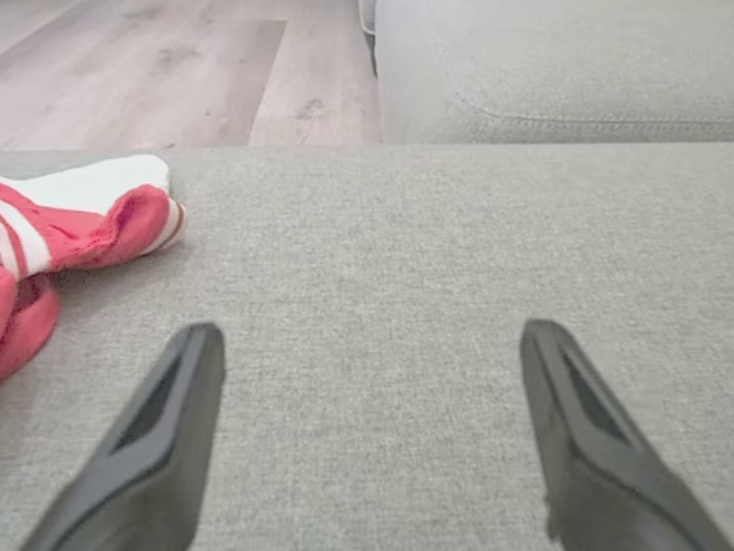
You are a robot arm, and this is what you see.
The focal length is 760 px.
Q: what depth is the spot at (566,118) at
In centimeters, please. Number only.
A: 62
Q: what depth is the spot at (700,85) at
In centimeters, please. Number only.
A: 65
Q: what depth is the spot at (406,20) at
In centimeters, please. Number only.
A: 103
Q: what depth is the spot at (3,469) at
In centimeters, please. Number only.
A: 21
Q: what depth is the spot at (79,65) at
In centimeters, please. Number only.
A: 188
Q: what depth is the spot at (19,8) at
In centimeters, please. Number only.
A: 242
